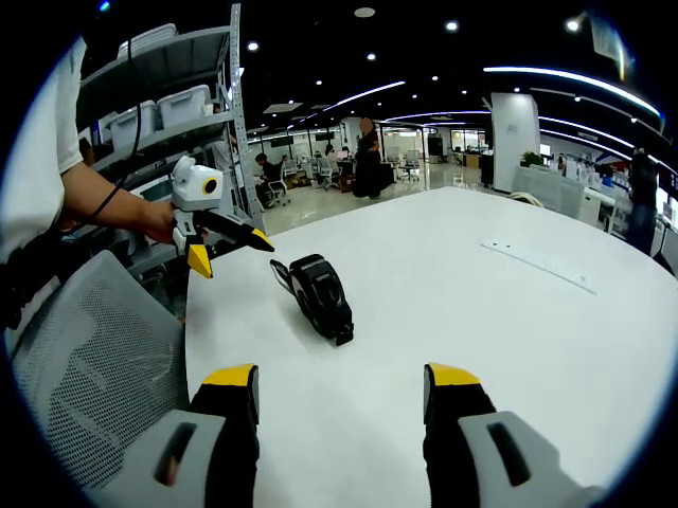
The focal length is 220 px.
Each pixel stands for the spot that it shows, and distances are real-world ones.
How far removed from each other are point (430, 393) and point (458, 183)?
16.996ft

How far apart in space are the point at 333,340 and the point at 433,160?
6231 mm

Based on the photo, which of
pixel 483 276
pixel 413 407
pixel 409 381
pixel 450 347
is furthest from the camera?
pixel 483 276

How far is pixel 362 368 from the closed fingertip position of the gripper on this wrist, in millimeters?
106

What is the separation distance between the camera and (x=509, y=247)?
39.6 cm

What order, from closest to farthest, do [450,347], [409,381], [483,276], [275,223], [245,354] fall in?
[409,381]
[450,347]
[245,354]
[483,276]
[275,223]

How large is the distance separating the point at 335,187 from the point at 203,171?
17.124 feet

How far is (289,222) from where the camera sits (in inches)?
127.71

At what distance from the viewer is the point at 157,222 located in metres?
0.258

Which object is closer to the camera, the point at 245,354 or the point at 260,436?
the point at 260,436

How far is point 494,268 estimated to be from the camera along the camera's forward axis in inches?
13.42

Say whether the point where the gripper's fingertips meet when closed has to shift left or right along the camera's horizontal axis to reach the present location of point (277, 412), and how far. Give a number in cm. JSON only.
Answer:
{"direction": "left", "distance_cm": 6.8}

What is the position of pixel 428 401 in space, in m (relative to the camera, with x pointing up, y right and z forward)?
(-0.061, 0.038, 0.079)

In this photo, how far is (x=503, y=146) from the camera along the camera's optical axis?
3476mm

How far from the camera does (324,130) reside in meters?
5.485

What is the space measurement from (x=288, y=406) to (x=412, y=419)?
0.117 m

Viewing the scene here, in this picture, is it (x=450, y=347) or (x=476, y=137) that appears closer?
(x=450, y=347)

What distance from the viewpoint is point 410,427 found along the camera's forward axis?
14.9cm

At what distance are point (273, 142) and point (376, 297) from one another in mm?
6281

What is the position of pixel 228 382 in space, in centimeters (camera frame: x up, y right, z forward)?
(-5.3, -5.1, 8.0)

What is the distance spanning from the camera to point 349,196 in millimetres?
4361

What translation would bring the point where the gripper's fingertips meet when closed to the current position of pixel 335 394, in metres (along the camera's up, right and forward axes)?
(-0.068, -0.011, 0.067)

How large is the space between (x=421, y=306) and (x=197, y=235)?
1.050 ft

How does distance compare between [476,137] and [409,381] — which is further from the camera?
[476,137]

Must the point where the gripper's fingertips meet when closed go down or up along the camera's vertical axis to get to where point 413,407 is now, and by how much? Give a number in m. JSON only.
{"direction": "down", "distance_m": 0.072}

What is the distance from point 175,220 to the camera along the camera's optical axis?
0.257 m

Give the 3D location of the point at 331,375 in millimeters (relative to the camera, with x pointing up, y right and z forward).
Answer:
(-118, -12, 213)
